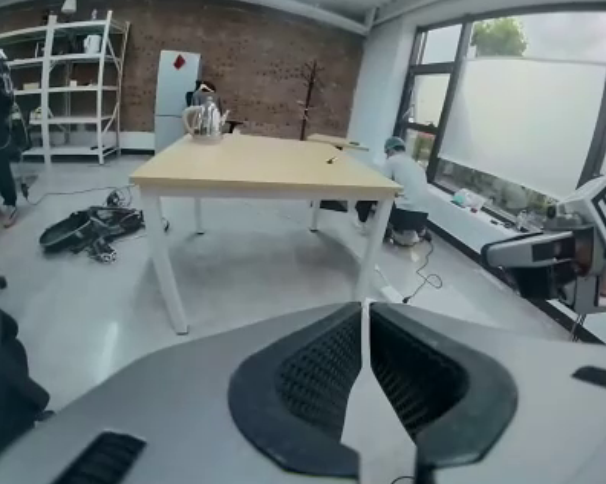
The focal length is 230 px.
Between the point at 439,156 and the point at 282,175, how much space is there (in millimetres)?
2404

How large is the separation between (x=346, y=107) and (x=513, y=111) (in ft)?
9.33

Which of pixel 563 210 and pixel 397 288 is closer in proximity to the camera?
pixel 563 210

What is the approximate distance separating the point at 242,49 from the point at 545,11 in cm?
383.1

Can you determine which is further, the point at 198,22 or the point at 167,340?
the point at 198,22

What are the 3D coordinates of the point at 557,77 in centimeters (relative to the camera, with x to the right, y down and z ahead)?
(201.8, -127.0, 82.9)

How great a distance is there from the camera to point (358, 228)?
6.999 feet

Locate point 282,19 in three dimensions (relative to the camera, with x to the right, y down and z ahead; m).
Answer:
(-0.524, -3.325, 2.599)

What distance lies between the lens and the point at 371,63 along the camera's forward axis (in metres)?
2.92

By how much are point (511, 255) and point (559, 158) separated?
6.855ft

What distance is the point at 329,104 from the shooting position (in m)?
3.50

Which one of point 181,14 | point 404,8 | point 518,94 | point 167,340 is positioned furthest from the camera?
point 181,14

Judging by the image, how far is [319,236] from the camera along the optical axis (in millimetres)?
1922

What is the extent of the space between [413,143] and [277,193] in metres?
2.90

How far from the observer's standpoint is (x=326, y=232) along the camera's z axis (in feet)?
6.57

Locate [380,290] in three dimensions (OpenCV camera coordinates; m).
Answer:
(0.475, 0.318, 1.419)

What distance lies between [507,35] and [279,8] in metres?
3.08

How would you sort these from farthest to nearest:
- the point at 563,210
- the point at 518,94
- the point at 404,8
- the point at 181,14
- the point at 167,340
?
1. the point at 181,14
2. the point at 404,8
3. the point at 518,94
4. the point at 167,340
5. the point at 563,210

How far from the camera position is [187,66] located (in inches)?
91.73

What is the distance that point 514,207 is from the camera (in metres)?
1.56

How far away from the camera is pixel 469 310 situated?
1259 millimetres

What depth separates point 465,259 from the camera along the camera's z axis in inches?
70.38

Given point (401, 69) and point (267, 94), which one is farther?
point (267, 94)
